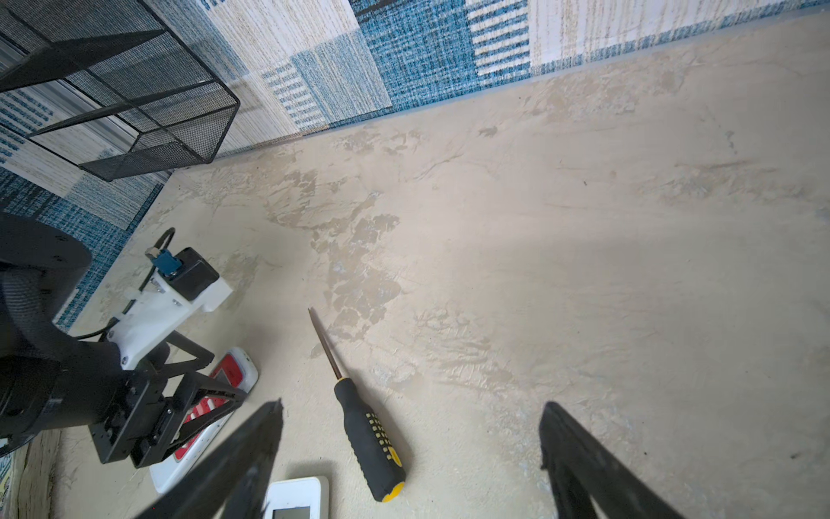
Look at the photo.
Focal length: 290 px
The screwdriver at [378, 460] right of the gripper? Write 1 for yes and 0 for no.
0

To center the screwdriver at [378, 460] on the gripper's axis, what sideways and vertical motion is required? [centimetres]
left: 2.1 cm, then down: 13.3 cm

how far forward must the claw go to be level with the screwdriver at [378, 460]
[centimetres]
6.6 cm

